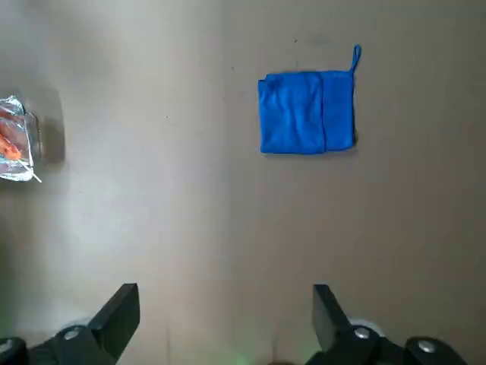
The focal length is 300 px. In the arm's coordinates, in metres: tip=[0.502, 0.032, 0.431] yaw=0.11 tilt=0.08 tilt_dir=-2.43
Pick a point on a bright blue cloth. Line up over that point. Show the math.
Bright blue cloth: at (306, 106)
Where the gripper would land: (255, 176)
Gap right in the picture: about 0.093 m
Gap up in the picture: about 0.130 m
Picture right, in the arm's axes = (cos(yaw), sin(yaw)) = (cos(0.11), sin(0.11)) = (0.994, 0.110)
Picture up, in the arm's axes = (-sin(yaw), cos(yaw)) = (-0.110, 0.994)
Move = gap right * picture right + gap up * picture up = 0.093 * (0.994, 0.110) + 0.130 * (-0.110, 0.994) = (0.078, 0.139) m
Goal = tip + move = (0.502, 0.032) + (0.078, 0.139) = (0.580, 0.171) m
Distance to move = sqrt(0.078^2 + 0.139^2) = 0.159 m
Lined up before the move (within 0.02 m)? 0.159 >= 0.02, so no
